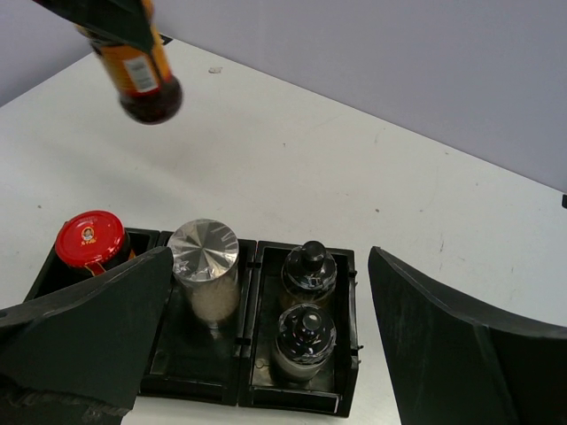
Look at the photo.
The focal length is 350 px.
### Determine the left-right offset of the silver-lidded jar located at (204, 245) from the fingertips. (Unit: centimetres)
7.1 cm to the left

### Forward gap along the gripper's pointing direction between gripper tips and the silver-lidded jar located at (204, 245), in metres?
0.108 m

